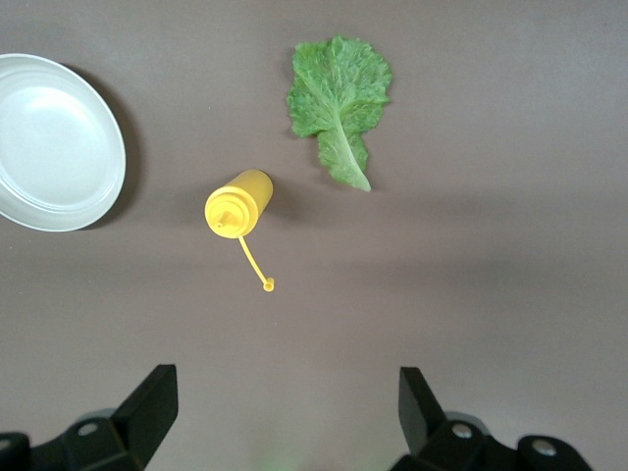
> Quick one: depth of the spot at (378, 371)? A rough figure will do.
55 cm
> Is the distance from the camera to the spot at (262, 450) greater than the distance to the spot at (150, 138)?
yes
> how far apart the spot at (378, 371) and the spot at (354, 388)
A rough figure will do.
4 cm
